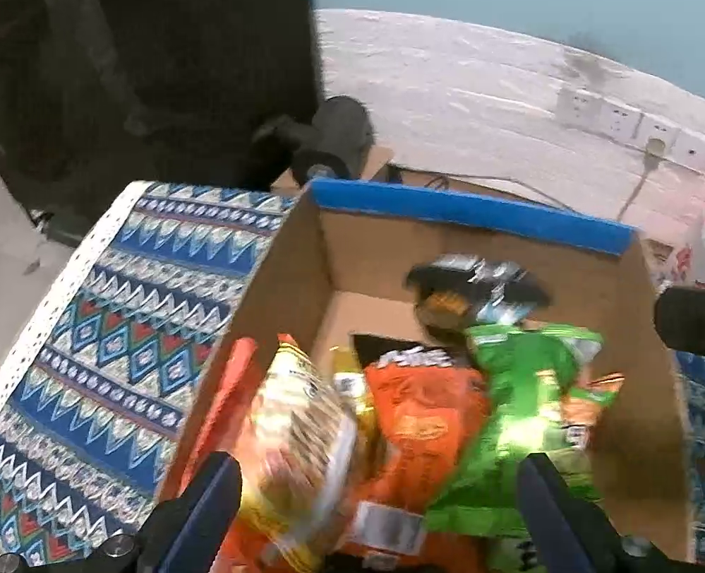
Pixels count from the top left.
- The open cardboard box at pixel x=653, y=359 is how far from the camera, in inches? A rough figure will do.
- About 7 inches.
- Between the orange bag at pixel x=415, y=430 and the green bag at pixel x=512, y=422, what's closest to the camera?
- Looks like the green bag.
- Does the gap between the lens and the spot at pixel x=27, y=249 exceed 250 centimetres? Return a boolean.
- False
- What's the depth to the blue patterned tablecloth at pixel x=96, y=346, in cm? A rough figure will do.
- It's roughly 34 centimetres from the lens.
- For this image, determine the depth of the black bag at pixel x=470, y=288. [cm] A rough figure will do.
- Approximately 25 centimetres.
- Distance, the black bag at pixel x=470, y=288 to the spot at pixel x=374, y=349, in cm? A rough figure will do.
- Estimated: 7 centimetres.
